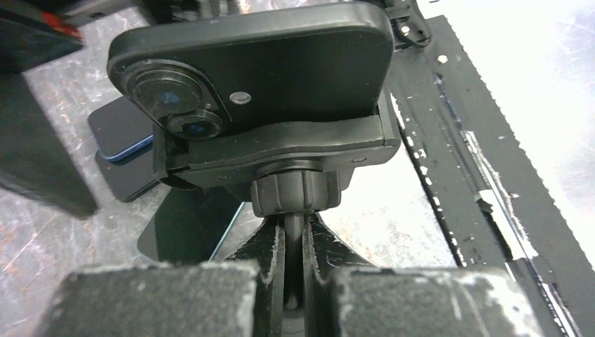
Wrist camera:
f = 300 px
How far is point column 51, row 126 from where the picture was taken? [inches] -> About 6 inches.
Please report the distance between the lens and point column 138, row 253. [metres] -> 0.28 metres.
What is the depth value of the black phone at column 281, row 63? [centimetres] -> I'd say 7 centimetres.
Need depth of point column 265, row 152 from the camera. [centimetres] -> Roughly 10 centimetres from the viewpoint.
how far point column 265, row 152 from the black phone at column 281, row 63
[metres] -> 0.03 metres
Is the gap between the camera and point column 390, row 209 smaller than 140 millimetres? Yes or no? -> No.
